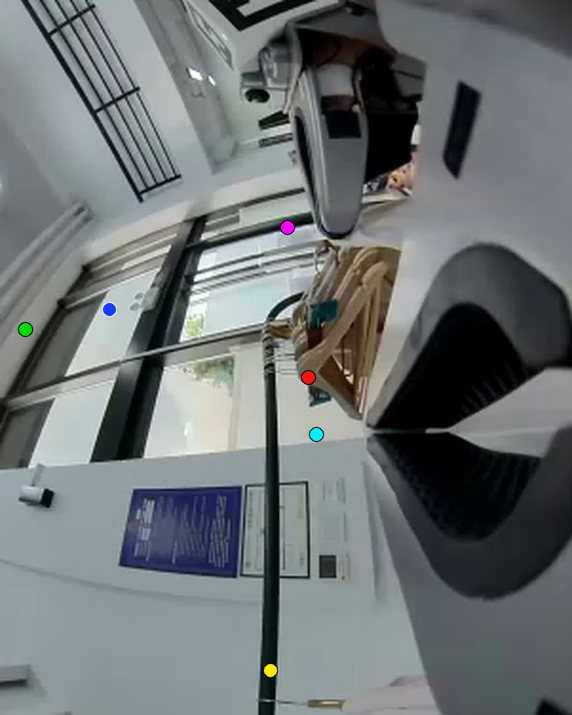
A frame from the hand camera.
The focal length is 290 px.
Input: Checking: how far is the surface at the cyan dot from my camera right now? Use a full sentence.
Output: The range from the camera to the surface at the cyan dot is 1.34 meters.
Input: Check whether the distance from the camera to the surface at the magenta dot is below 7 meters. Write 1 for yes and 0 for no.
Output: 1
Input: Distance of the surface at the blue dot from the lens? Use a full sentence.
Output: In camera coordinates, the surface at the blue dot has a depth of 3.02 meters.
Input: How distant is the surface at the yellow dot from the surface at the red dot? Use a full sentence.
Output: The surface at the yellow dot lies at a distance from the surface at the red dot of about 0.53 meters.
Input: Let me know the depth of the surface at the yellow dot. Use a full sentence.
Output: From where the picture was taken, the surface at the yellow dot is about 0.24 meters away.
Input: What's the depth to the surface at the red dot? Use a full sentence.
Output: The distance between the lens and the surface at the red dot is 0.62 meters.
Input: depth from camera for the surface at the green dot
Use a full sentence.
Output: From the lens, the surface at the green dot is about 2.79 meters away.
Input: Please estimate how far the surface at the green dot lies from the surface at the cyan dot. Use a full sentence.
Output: distance from the surface at the green dot to the surface at the cyan dot is roughly 3.76 meters
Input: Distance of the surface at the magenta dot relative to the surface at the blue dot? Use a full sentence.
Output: In the real scene, the surface at the blue dot and the surface at the magenta dot are separated by 2.18 meters, point to point.
